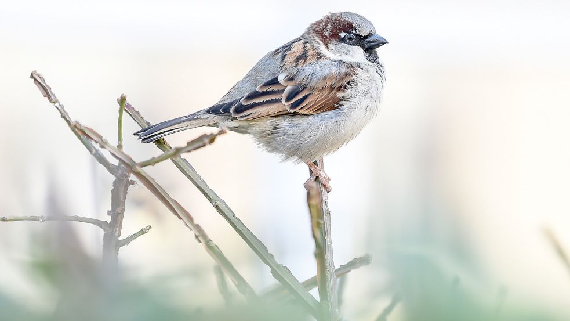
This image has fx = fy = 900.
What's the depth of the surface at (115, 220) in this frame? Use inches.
17.8 inches
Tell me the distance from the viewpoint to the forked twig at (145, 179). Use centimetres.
47.3 centimetres
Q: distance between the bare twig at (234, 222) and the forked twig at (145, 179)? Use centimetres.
6.9 centimetres
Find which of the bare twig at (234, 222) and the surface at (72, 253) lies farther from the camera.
the bare twig at (234, 222)
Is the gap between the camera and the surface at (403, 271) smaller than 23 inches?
yes
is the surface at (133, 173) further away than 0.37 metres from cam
yes
